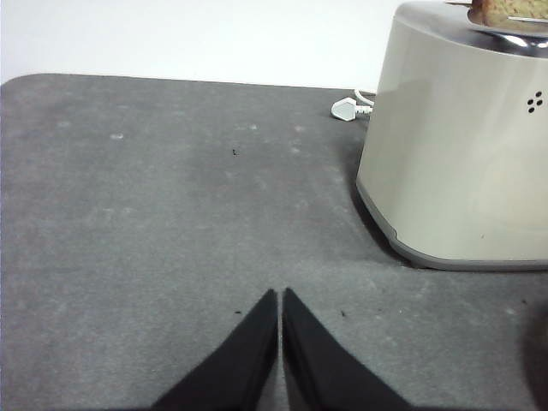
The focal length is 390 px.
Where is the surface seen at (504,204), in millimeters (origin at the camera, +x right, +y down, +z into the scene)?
(156, -1, 272)

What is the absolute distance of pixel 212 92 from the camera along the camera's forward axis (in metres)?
0.655

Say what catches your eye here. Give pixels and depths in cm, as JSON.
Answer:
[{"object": "white plug", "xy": [346, 108], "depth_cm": 60.1}]

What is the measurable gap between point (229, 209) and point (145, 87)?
0.379 m

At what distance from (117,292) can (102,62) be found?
52.7 cm

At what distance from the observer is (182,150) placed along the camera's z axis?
0.467 m

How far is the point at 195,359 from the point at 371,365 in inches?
4.28

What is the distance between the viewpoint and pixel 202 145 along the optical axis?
0.486 m

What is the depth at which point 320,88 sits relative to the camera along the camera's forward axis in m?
0.731

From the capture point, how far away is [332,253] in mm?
331

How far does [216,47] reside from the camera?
0.675m

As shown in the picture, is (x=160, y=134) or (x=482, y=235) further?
(x=160, y=134)

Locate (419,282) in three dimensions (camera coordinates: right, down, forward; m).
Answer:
(0.111, 0.061, 0.311)

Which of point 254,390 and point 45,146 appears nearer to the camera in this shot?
point 254,390

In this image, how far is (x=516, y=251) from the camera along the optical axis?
302 mm

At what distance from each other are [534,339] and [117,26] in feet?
2.262

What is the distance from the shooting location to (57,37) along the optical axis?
2.069 feet

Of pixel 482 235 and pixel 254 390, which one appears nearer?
pixel 254 390
